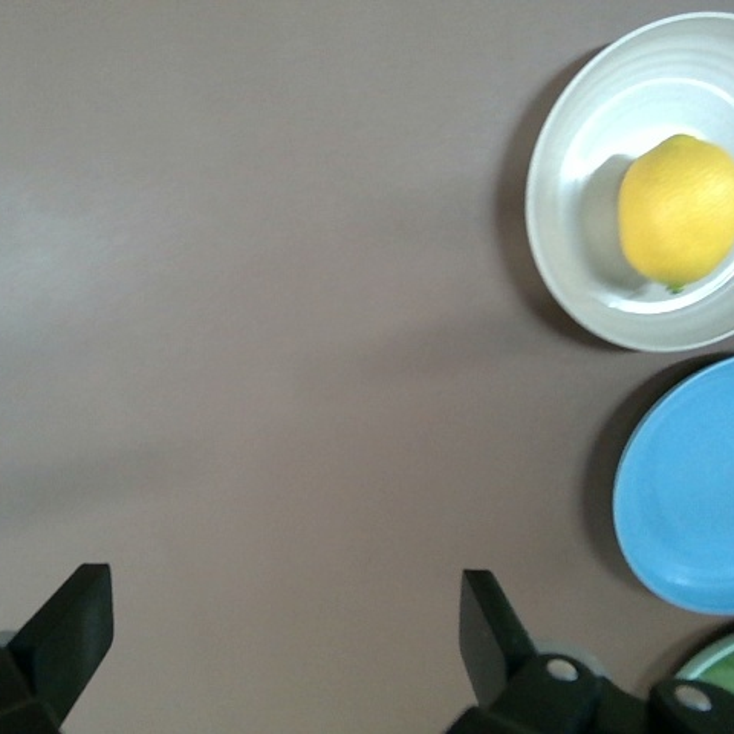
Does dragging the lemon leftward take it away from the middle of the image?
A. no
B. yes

A

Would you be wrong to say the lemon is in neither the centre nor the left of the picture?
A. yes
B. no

B

